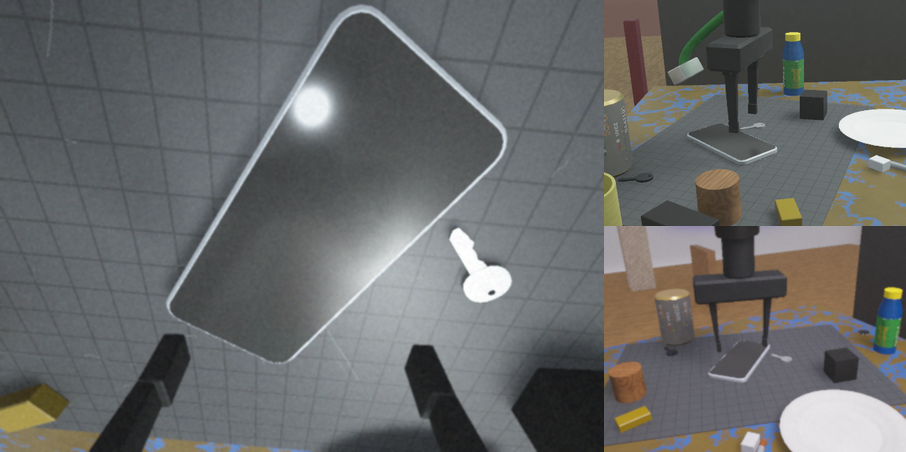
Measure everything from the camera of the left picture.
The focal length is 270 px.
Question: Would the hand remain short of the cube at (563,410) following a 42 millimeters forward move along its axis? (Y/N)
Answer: N

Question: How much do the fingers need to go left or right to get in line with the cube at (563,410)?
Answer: right: 136 millimeters

